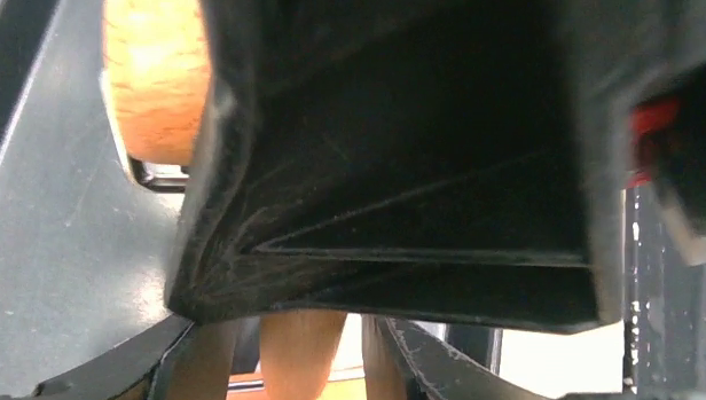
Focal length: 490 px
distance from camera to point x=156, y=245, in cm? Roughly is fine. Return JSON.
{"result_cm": 20}
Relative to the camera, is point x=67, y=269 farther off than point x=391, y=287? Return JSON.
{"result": true}
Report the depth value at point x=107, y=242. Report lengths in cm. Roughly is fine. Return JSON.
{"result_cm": 20}
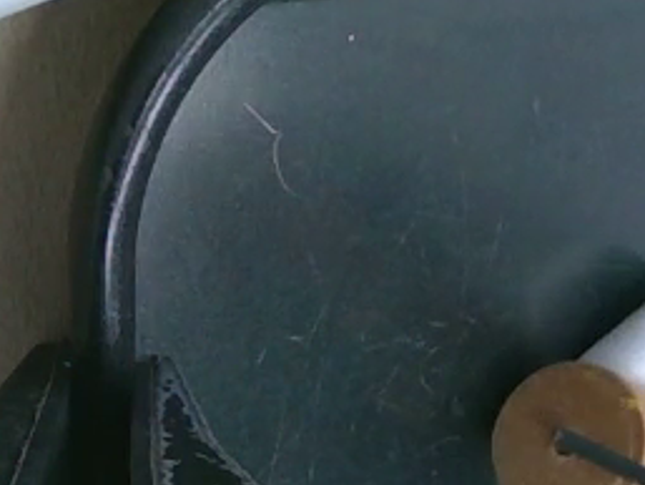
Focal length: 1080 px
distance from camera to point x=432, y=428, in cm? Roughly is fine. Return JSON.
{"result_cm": 20}
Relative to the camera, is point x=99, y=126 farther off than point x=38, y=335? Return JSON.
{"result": false}
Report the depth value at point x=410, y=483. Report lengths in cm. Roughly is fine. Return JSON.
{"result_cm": 20}
